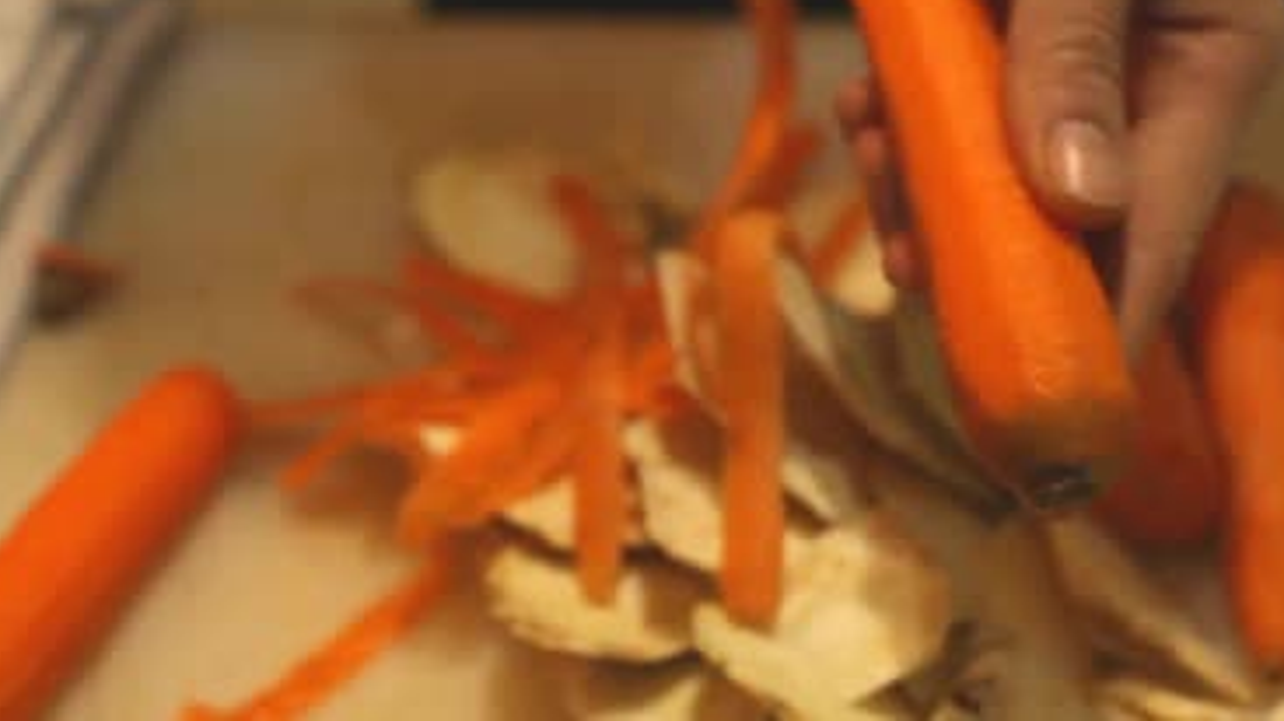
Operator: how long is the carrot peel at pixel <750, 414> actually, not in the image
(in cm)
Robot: 9.2cm
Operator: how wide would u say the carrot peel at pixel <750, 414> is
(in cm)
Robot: 1.3cm
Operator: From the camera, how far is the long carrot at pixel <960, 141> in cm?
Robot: 59.1cm
